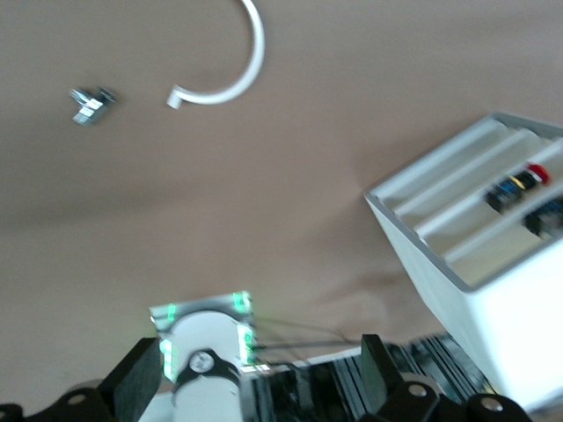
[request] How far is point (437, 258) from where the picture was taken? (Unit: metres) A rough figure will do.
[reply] Depth: 0.45 metres.
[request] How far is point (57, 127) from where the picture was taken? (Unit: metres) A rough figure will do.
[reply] Depth: 0.47 metres.
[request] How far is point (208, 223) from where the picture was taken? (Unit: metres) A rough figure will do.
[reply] Depth: 0.60 metres.
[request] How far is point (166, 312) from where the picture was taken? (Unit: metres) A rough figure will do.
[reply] Depth: 0.67 metres.
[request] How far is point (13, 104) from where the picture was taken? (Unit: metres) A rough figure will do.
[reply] Depth: 0.45 metres.
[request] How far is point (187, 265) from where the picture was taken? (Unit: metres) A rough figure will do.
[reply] Depth: 0.63 metres.
